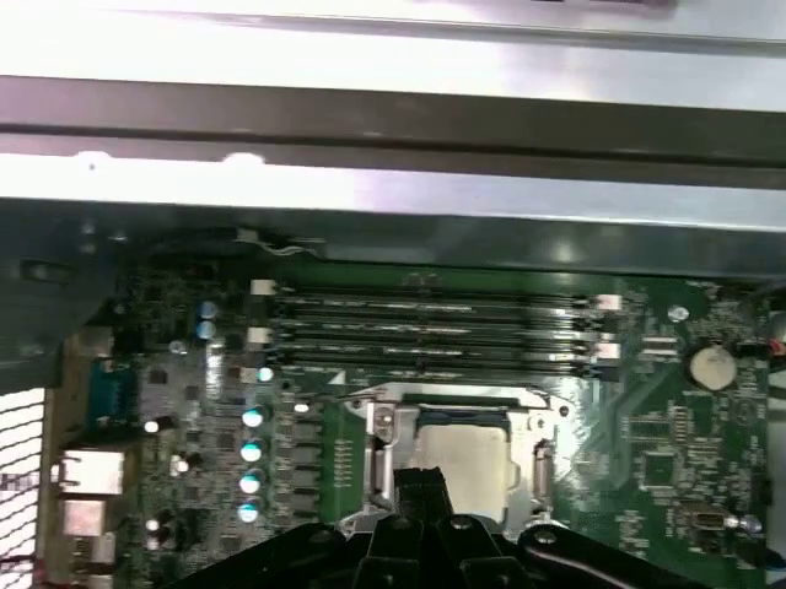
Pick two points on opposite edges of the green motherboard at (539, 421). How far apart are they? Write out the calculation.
Physical size ≈ 28.6 cm
Edges: (139, 421), (765, 422)
Apparent size = sqrt((765 - 139)^2 + (422 - 421)^2) = 626 px
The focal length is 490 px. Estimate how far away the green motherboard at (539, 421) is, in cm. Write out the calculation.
Distance from the camera = focal length * physical size / apparent size = 490 * 28.6 / 626 = 22.4 cm
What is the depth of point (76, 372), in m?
0.198
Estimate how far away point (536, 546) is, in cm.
10.5
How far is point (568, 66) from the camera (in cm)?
25.4
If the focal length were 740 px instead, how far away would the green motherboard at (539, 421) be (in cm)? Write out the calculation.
Distance from the camera = focal length * physical size / apparent size = 740 * 28.6 / 626 = 33.8 cm
